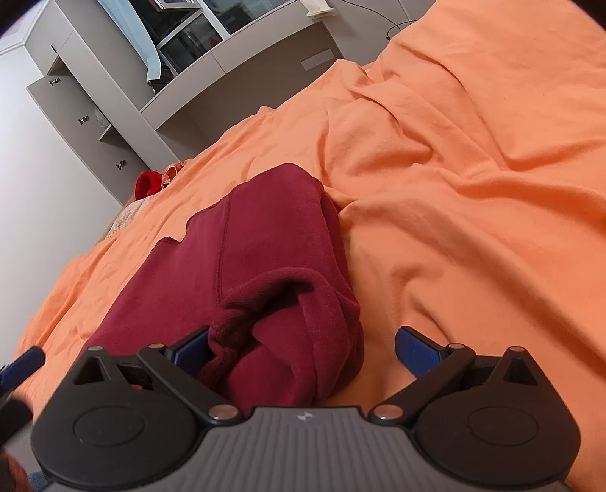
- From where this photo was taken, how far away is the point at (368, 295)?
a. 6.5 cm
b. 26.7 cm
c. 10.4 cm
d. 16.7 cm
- d. 16.7 cm
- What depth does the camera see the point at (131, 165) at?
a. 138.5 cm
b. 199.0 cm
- b. 199.0 cm
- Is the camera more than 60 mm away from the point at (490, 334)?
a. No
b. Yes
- b. Yes
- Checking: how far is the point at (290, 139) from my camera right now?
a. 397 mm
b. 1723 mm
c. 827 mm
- a. 397 mm
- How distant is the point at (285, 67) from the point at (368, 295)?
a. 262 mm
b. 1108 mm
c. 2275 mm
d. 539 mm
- c. 2275 mm
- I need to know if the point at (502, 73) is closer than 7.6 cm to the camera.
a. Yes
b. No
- b. No
